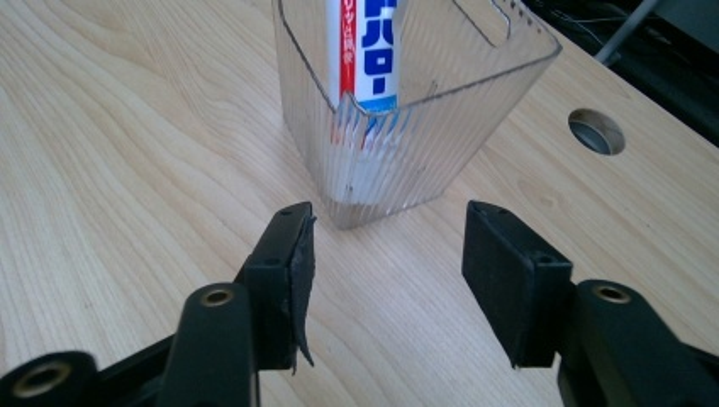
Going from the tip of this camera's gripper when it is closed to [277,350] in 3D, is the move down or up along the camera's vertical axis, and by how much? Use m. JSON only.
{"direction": "down", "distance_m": 0.020}

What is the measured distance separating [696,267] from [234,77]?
35.2 centimetres

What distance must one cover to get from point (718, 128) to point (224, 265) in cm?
193.3

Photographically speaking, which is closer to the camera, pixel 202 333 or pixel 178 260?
pixel 202 333

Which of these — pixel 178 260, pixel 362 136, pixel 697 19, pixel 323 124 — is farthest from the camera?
pixel 697 19

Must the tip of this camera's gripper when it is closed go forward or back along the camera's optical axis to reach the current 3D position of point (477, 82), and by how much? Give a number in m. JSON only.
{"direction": "forward", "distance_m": 0.022}

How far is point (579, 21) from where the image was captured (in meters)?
1.590

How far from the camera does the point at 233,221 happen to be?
0.214 m

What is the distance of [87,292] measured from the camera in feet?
0.600

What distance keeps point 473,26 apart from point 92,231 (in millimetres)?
229

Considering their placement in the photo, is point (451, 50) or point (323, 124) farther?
point (451, 50)

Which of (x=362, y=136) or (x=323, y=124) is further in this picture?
(x=323, y=124)

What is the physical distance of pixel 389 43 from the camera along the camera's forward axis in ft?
0.536

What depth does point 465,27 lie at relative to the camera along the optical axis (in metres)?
0.195

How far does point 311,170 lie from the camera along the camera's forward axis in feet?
0.748

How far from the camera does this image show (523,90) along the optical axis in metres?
0.156

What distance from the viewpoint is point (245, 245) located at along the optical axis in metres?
0.208

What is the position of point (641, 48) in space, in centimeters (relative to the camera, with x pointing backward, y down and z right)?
(-159.4, -68.2, 124.0)

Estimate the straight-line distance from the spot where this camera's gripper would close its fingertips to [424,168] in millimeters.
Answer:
82

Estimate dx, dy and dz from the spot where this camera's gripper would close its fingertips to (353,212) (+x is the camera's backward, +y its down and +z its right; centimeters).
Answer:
(-9.1, -0.4, -1.1)

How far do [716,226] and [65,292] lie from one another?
16.82 inches

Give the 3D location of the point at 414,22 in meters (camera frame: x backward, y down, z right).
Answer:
(-0.227, -0.112, 0.035)

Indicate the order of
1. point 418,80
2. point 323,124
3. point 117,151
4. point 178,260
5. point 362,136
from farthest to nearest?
point 418,80 → point 117,151 → point 178,260 → point 323,124 → point 362,136

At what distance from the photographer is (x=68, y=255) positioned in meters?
0.190

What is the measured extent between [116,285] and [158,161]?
77 millimetres

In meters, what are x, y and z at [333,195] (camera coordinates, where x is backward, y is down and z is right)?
(-0.196, -0.005, -0.013)

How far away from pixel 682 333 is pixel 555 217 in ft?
0.328
